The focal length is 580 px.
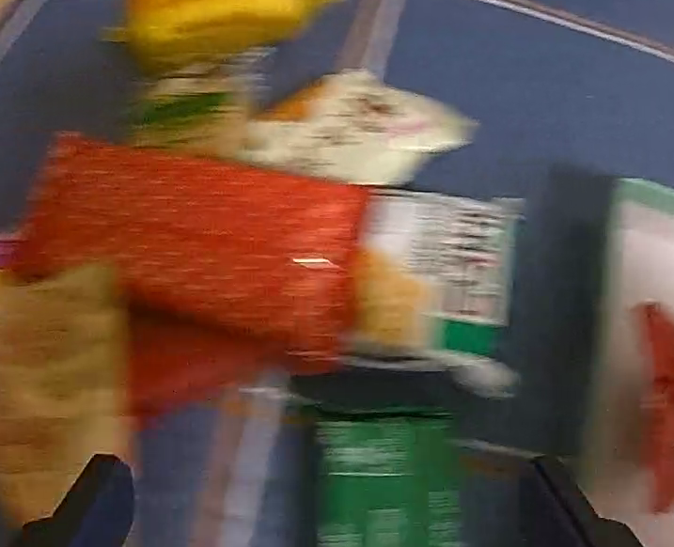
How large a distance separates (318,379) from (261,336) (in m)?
0.03

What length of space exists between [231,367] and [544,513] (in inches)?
4.35

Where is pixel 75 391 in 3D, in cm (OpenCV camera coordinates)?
(-7.1, 3.1, 14.2)

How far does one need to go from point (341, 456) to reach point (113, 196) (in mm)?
114

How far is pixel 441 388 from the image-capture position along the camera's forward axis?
19.8cm

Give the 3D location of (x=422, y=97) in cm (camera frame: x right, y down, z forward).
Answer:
(3.8, -7.9, 24.7)

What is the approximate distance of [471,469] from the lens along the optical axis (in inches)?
7.34

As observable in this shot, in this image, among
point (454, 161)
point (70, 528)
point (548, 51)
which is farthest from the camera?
point (548, 51)

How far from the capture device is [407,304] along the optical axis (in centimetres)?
18.1

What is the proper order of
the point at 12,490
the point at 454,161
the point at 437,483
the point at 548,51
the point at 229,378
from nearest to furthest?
the point at 12,490 → the point at 437,483 → the point at 229,378 → the point at 454,161 → the point at 548,51

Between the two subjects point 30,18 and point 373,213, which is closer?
point 373,213

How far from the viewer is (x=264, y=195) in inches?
7.30

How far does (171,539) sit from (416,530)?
82 millimetres

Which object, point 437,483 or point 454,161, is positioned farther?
point 454,161

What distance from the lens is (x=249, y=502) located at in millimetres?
180

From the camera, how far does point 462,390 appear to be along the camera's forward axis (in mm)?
198

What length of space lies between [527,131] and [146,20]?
172 millimetres

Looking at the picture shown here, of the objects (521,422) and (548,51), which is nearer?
(521,422)

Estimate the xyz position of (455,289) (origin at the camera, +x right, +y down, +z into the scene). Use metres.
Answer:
(0.039, 0.005, 0.185)

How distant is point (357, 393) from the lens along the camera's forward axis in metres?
0.20

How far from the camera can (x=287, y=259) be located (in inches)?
6.99

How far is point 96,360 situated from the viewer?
0.14m

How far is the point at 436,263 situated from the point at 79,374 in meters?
0.12
